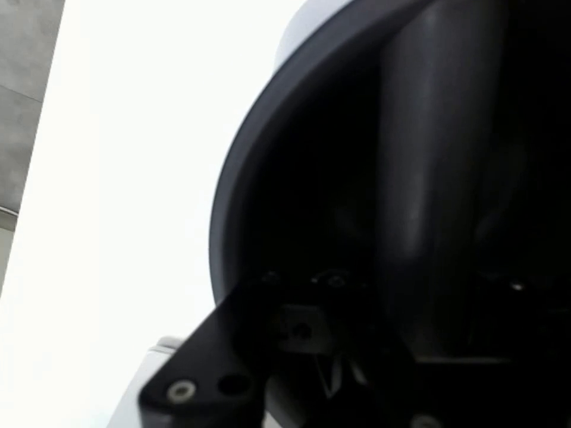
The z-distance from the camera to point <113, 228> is 40.6 cm.
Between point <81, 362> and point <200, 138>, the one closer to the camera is point <200, 138>.
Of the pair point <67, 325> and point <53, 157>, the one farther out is point <67, 325>.
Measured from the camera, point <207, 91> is 33.2 cm away.
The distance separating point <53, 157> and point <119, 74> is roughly 9.4 cm.
